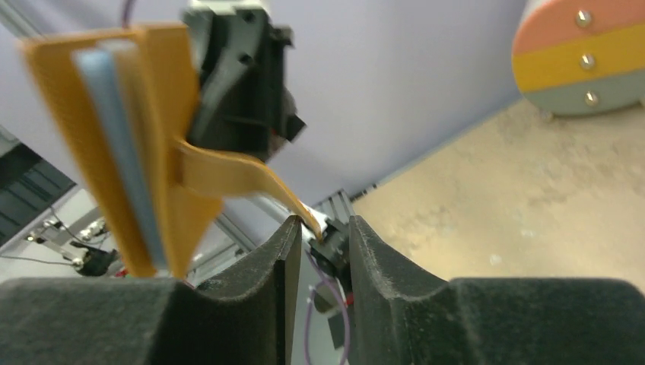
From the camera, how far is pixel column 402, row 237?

~0.670 meters

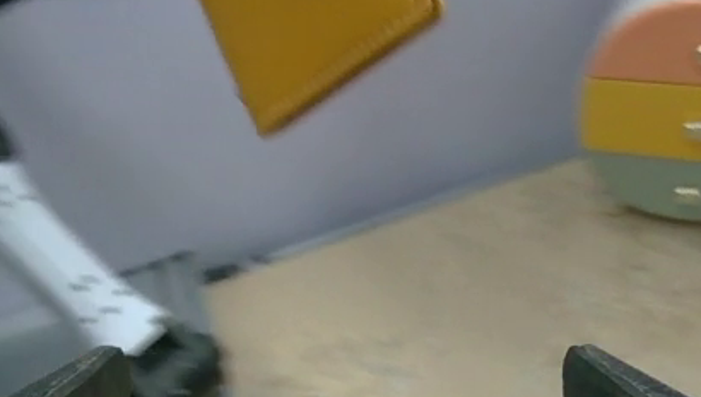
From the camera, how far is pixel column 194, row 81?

~0.789 meters

